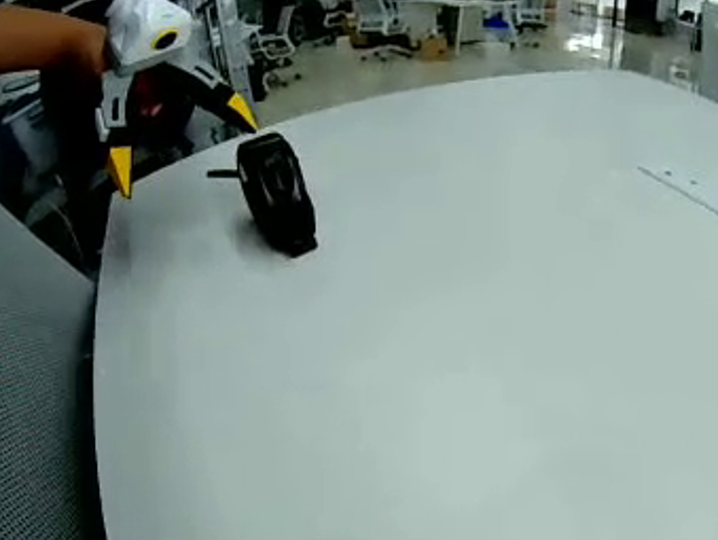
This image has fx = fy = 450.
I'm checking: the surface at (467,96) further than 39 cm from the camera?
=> Yes.
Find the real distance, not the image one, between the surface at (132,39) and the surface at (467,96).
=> 48.6 cm.
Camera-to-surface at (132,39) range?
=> 33.1 cm.
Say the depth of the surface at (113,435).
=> 24.5 cm.
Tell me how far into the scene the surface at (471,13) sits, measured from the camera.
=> 386.1 cm.
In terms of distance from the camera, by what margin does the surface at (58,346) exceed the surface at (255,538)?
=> 13.9 cm.
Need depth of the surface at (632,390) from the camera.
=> 20.7 cm.
